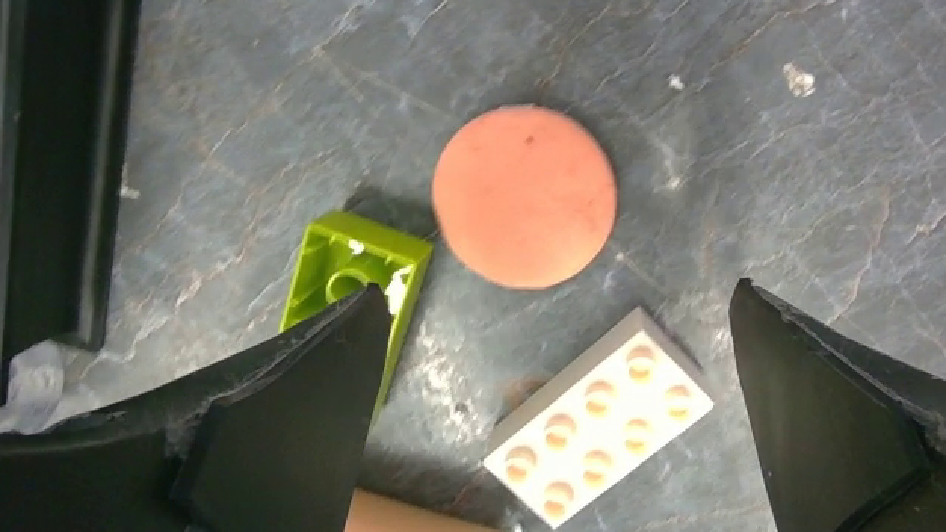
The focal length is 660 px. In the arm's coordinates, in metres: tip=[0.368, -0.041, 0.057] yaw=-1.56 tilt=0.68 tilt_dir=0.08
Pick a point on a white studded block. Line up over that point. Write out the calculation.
White studded block: at (623, 398)
Where the gripper would land: (566, 254)
Error right in the image ≈ 0.017 m
Error up in the image ≈ -0.039 m
Image right, in the arm's axes = (cos(yaw), sin(yaw)) = (cos(-1.56), sin(-1.56)) = (0.011, -1.000)
Image up, in the arm's axes = (-sin(yaw), cos(yaw)) = (1.000, 0.011)
Move = error right × image right + error up × image up = 0.017 × (0.011, -1.000) + (-0.039) × (1.000, 0.011) = (-0.039, -0.017) m
Target = tip + move = (0.368, -0.041) + (-0.039, -0.017) = (0.329, -0.058) m
Length of the move = √((-0.039)² + (-0.017)²) = 0.043 m
Lined up already (within 0.02 m)? 0.043 ≥ 0.02, so no
